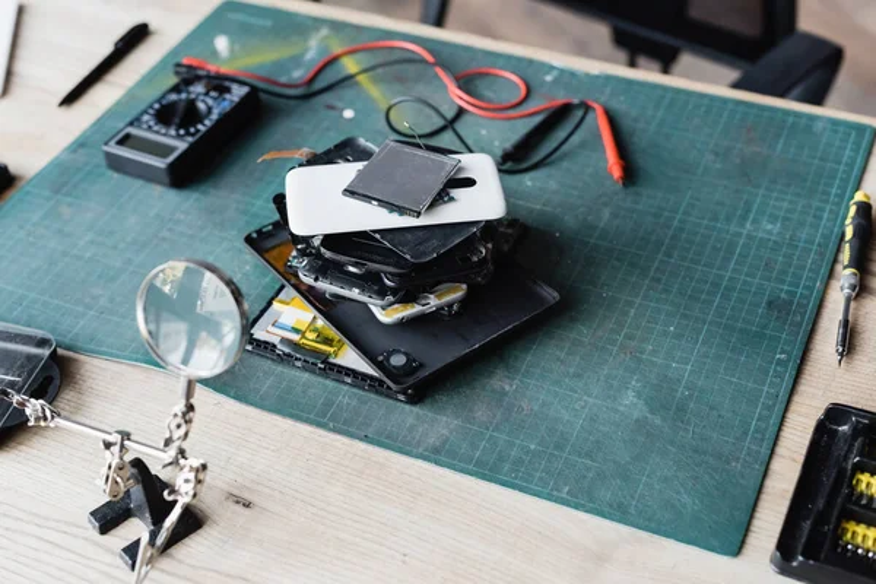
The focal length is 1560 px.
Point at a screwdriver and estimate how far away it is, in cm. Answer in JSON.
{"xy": [853, 262], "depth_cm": 103.0}
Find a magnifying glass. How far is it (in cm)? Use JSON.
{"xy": [191, 320], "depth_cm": 84.3}
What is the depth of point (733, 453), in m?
0.93
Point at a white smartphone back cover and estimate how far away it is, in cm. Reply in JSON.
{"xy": [356, 215], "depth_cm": 96.4}
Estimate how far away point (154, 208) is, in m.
1.11
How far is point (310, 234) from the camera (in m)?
0.95
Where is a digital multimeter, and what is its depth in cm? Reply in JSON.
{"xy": [181, 130], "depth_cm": 113.1}
